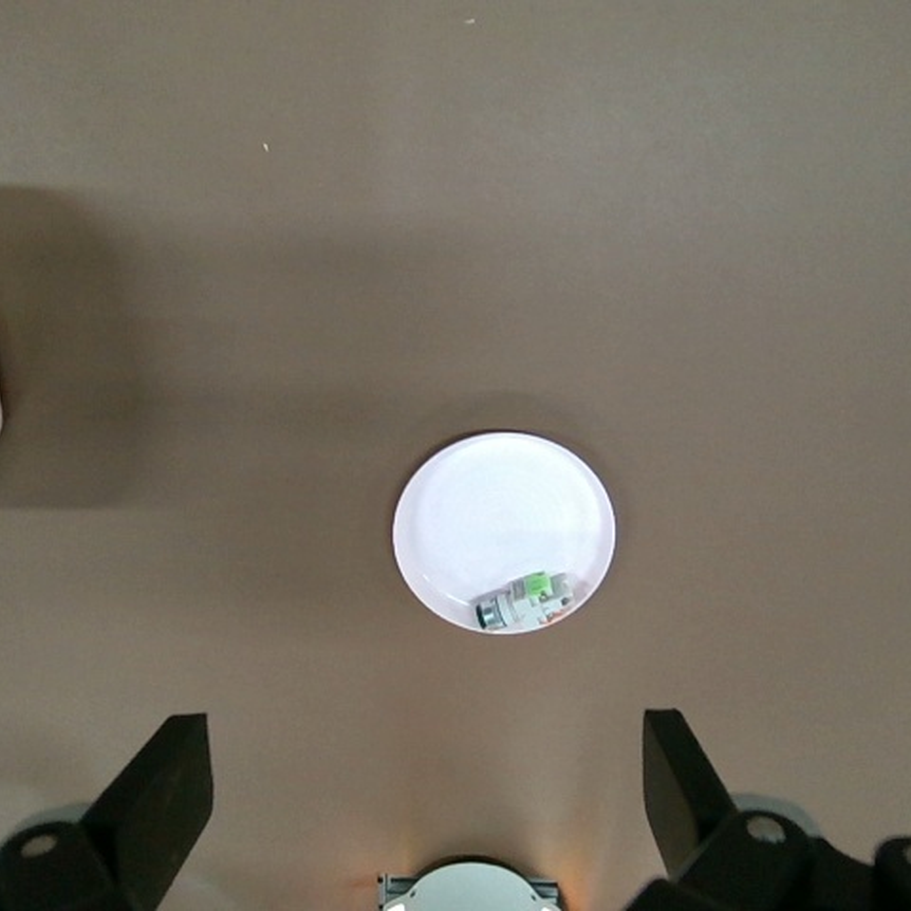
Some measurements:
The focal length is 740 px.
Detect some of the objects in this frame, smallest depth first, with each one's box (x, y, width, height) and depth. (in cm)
- small white green bottle: [474, 571, 101, 61]; 61.4 cm
- white round plate: [393, 433, 222, 199]; 61.7 cm

